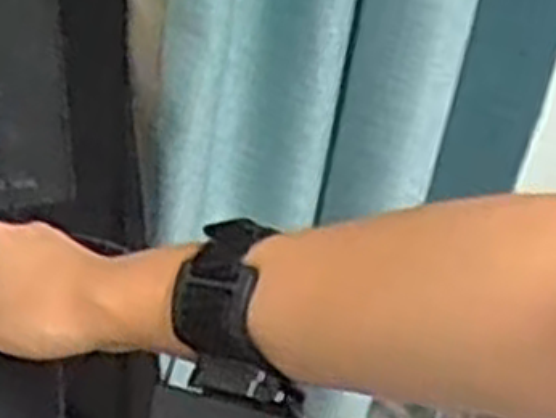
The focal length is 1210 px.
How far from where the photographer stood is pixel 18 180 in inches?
29.43

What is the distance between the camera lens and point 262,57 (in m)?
0.913

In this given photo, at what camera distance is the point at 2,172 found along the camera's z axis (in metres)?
0.746

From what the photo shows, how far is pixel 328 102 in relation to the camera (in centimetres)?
93.0

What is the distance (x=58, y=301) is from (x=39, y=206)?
9.59 inches

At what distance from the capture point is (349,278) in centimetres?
41.0

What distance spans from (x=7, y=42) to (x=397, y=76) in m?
0.279

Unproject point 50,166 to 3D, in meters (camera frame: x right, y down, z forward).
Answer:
(-0.143, -0.027, 0.757)

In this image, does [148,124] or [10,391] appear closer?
[10,391]

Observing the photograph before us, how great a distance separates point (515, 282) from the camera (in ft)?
1.289

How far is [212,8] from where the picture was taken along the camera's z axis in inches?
31.58

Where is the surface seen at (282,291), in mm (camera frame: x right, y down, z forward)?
(1, 30, 433)

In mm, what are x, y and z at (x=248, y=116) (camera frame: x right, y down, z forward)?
(-23, -73, 956)

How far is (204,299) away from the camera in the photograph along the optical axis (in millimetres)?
470

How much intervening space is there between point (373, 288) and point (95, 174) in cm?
40.9

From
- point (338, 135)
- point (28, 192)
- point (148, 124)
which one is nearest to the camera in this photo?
point (28, 192)

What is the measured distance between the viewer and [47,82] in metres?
0.786

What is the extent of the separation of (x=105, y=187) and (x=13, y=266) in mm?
254

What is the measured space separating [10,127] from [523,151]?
531 mm

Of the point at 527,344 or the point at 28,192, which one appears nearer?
the point at 527,344

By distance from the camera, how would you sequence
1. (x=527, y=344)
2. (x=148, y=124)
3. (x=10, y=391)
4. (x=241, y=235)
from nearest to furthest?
1. (x=527, y=344)
2. (x=241, y=235)
3. (x=10, y=391)
4. (x=148, y=124)

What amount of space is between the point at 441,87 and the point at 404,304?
48.5 cm

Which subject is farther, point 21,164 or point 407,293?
point 21,164
